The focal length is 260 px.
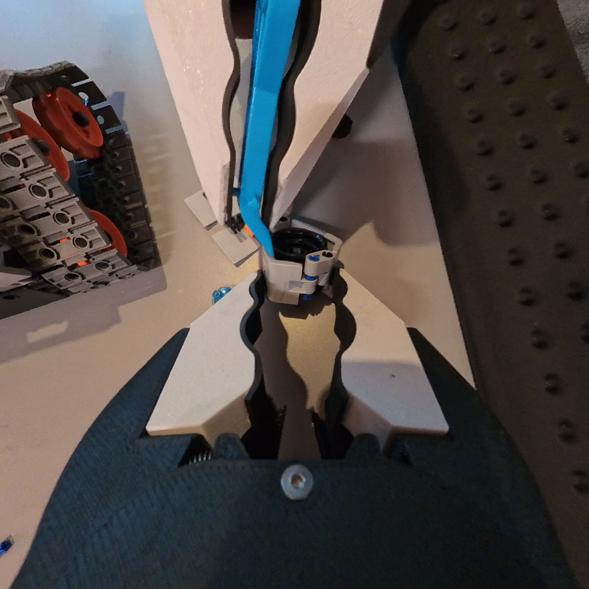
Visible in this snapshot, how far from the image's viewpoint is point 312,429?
0.473 feet

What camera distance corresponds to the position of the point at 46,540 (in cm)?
4.5

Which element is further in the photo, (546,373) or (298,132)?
(546,373)

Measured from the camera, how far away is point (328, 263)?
0.396ft

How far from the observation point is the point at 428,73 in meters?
0.162

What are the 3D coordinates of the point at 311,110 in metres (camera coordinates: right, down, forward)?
(0.006, -0.060, 0.087)

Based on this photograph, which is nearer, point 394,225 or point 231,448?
point 231,448

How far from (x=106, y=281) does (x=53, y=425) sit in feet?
0.298

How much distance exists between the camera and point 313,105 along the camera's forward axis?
0.087 meters

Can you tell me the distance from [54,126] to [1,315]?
11.0 cm

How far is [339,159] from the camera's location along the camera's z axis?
0.571ft

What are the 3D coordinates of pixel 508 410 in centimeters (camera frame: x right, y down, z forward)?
(10.8, 5.9, 12.7)

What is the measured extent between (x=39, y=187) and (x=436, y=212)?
20.0cm

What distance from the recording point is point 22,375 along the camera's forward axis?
6.34 inches

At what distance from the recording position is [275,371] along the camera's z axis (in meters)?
0.152

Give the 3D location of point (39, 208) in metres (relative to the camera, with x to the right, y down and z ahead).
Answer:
(-0.109, -0.037, 0.117)

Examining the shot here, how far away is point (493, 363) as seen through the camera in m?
0.133

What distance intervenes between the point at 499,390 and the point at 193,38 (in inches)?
7.34

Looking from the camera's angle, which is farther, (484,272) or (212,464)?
(484,272)

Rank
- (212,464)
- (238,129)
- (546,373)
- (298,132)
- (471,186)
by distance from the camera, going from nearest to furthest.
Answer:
1. (212,464)
2. (298,132)
3. (546,373)
4. (471,186)
5. (238,129)

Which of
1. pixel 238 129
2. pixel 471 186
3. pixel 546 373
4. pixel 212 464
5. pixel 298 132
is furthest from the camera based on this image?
pixel 238 129

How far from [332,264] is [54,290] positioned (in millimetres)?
150

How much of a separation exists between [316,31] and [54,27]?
0.867 feet
